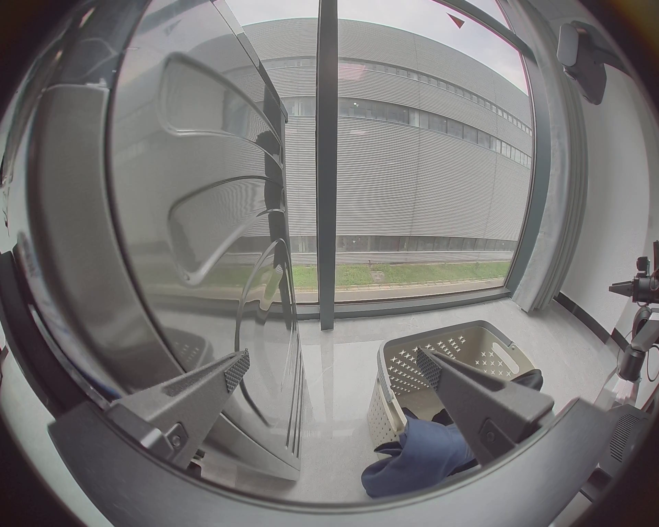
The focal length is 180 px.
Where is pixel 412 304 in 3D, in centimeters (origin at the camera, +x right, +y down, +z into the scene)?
(49.0, 24.1, 97.9)

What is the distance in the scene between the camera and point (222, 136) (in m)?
0.102

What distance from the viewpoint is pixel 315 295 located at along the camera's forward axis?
0.953 metres

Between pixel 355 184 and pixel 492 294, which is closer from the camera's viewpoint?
pixel 355 184

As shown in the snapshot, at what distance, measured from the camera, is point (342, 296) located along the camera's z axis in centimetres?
99.3

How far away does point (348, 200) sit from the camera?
78.0 cm

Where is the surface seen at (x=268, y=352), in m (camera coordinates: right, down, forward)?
(-0.080, 0.120, 0.218)

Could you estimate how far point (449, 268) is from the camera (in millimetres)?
975

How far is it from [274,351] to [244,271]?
15.2 cm

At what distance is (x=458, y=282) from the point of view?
102.9 centimetres

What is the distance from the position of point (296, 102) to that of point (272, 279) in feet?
2.395

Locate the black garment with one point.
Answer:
[528, 377]

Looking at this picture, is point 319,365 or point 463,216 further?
point 463,216

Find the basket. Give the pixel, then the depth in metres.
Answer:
(481,344), 0.405 metres

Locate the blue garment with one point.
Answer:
[418, 455]

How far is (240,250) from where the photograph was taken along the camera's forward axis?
15.1cm

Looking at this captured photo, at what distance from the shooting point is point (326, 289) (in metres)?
0.770

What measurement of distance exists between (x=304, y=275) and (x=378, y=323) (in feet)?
1.539

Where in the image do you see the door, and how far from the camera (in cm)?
(205, 205), 9.4 cm

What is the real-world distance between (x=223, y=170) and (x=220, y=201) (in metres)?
0.024

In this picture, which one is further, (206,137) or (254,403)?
(254,403)
